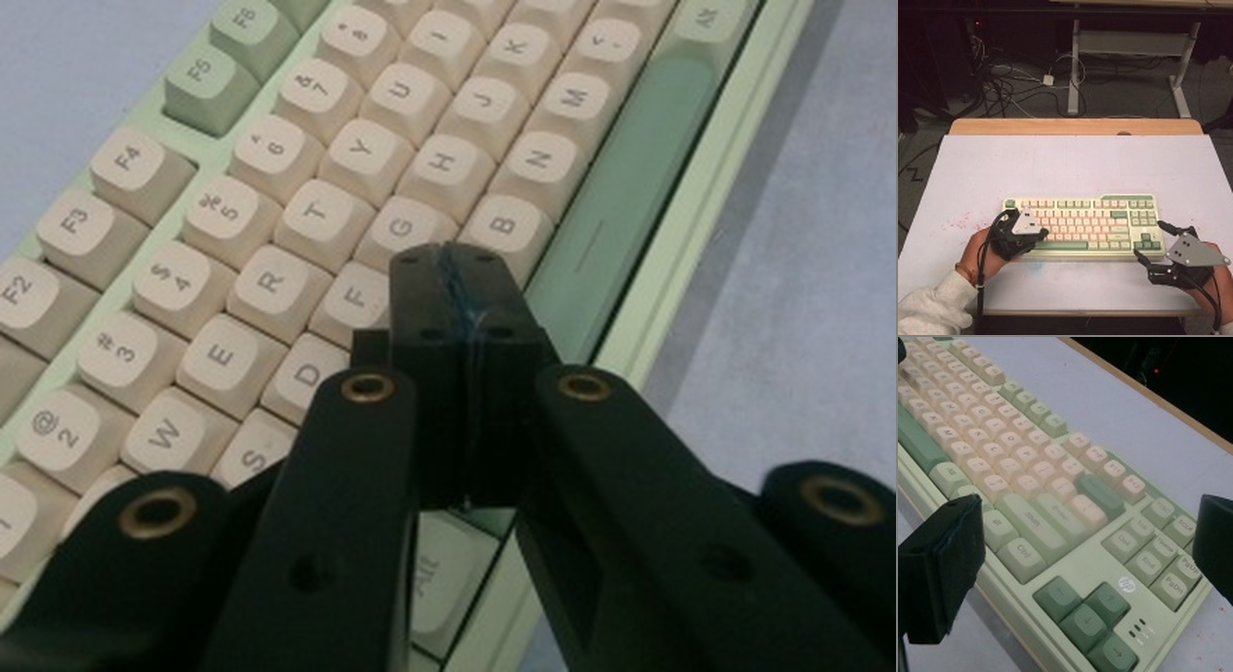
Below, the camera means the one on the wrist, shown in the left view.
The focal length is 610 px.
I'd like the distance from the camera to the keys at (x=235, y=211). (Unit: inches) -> 5.2 inches.
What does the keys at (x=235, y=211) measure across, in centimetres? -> 1.7 centimetres.
